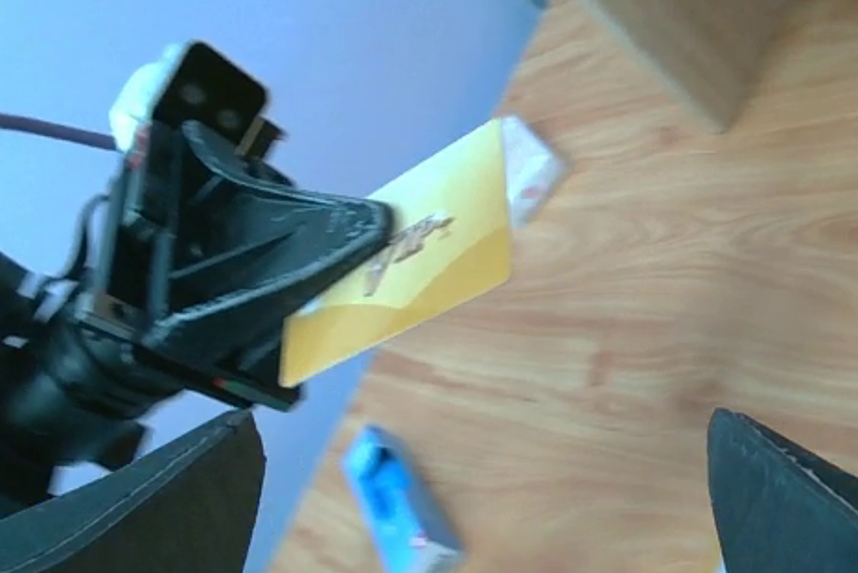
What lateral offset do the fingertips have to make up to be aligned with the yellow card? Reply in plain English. Roughly 0.5 cm to the left.
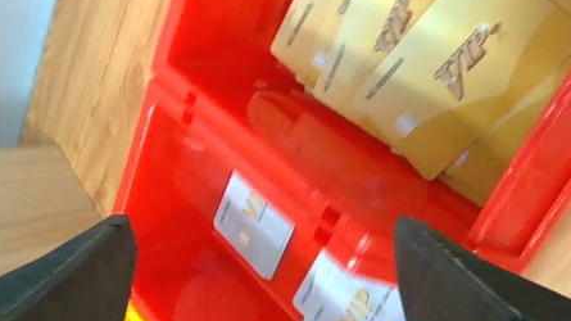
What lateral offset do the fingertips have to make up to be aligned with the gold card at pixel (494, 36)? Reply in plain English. Roughly 9.6 cm to the right.
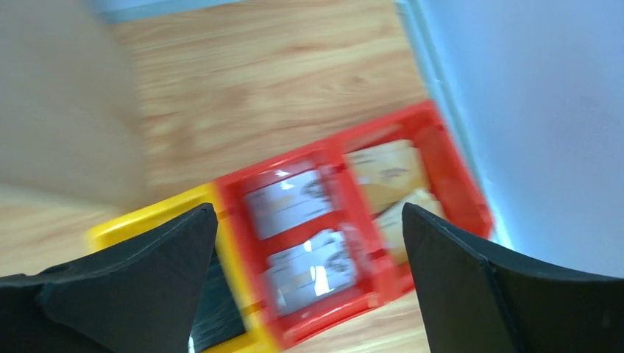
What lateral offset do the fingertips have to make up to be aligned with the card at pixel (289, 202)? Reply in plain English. Roughly 1.7 cm to the left.
